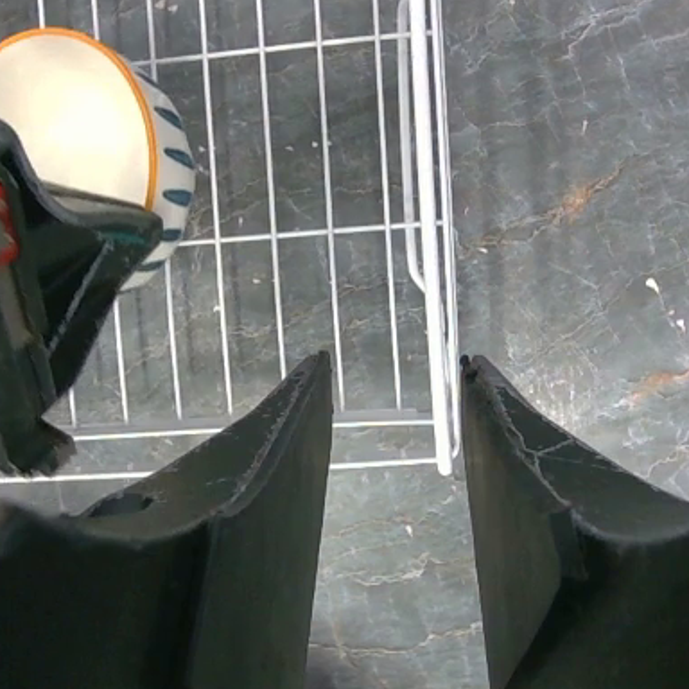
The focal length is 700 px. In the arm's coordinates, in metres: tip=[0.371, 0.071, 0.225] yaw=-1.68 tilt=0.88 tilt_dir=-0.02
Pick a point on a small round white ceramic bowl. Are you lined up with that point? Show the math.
Small round white ceramic bowl: at (99, 128)
Spot straight below the gripper: (442, 327)
Gap right in the picture ≈ -0.123 m
Gap up in the picture ≈ 0.079 m
Picture right, in the arm's axes = (cos(yaw), sin(yaw)) = (cos(-1.68), sin(-1.68)) = (-0.109, -0.994)
Picture up, in the arm's axes = (-sin(yaw), cos(yaw)) = (0.994, -0.109)
Move = gap right · picture right + gap up · picture up = -0.123 · (-0.109, -0.994) + 0.079 · (0.994, -0.109) = (0.092, 0.114) m
Target = tip + move = (0.371, 0.071) + (0.092, 0.114) = (0.463, 0.185) m
Distance to move = √(0.092² + 0.114²) = 0.146 m
Lined up (within 0.02 m)? 0.146 ≥ 0.02, so no
